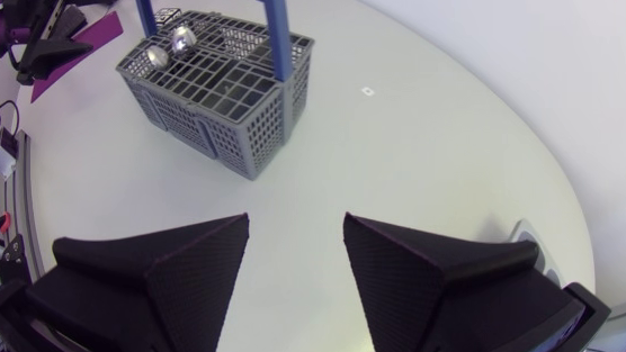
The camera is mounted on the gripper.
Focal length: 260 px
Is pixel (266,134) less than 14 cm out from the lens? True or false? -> false
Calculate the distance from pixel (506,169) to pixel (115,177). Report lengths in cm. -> Around 62.5 cm, point to point.
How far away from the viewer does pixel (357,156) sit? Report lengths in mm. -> Its depth is about 339 mm.
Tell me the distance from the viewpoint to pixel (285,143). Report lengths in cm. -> Close to 32.5 cm.
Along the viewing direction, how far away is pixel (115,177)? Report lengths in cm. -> I'd say 29.4 cm.
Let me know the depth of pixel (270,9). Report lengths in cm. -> 16.3 cm, roughly.
